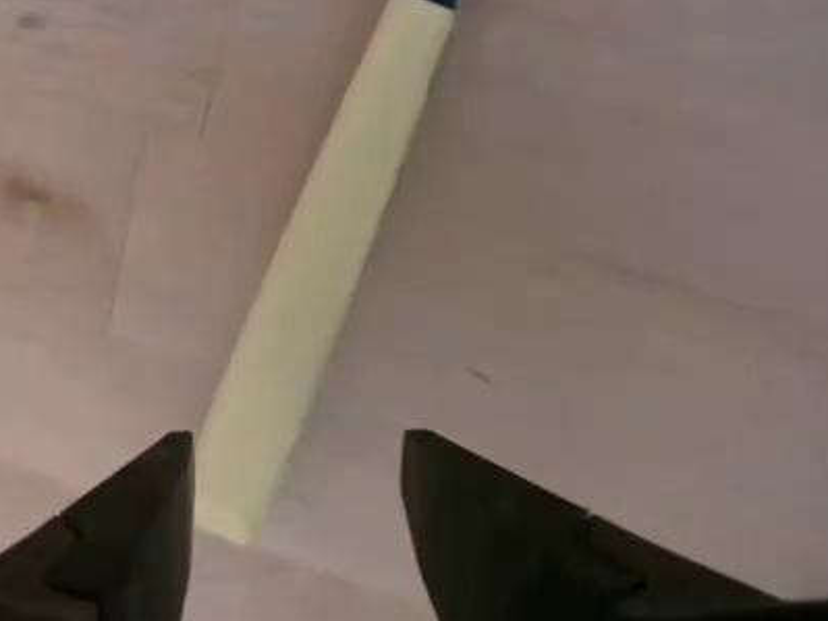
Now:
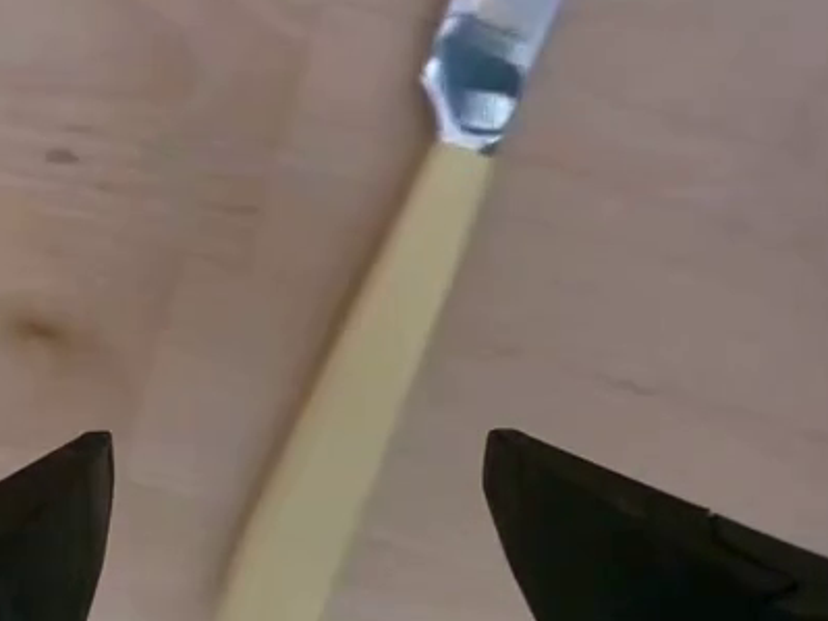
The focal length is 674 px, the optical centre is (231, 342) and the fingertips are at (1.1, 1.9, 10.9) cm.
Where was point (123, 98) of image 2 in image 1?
out of view
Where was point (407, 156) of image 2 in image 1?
[366, 8]
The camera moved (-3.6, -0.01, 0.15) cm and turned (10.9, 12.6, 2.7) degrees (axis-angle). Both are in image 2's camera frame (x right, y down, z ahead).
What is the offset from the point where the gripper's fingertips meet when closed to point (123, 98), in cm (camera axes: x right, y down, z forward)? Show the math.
Same point in image 1: out of view, so can't triangulate
Estimated depth ~ 11.6 cm
Right of the camera = (x - centre x) * depth / focal length = (123 - 231) * 11.6 / 674 = -1.9 cm
Down from the camera = (y - centre y) * depth / focal length = (98 - 342) * 11.6 / 674 = -4.2 cm
From the fingertips = (right, down, depth) - fingertips = (-1.9, -4.2, 11.6) - (1.1, 1.9, 10.9) = (-3.0, -6.1, 0.7) cm
Between the fingers? no
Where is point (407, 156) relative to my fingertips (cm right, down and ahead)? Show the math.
Same point in image 1: (366, 8)
Lens distortion: small
Corrected for the turn = (366, 8) rotated by (-10.9, -12.6, -2.7) degrees = (200, 158)
Disparity in x = 200 - 407 = -207 px
Pixels from centre = 200 - 231 = -31 px
Depth = (focal length * move right - pixels from centre * move ahead) / disparity = (674 * (-3.6) - (-31) * 0.15) / (-207) = (-2426.4 - (-4.65)) / (-207) = -2421.75 / (-207) = 11.7 cm
Right of the camera = (x - centre x) * depth / focal length = (407 - 231) * 11.7 / 674 = 3.1 cm
Down from the camera = (y - centre y) * depth / focal length = (156 - 342) * 11.7 / 674 = -3.2 cm
From the fingertips = (right, down, depth) - fingertips = (3.1, -3.2, 11.7) - (1.1, 1.9, 10.9) = (2.0, -5.1, 0.8) cm
Between the fingers? no
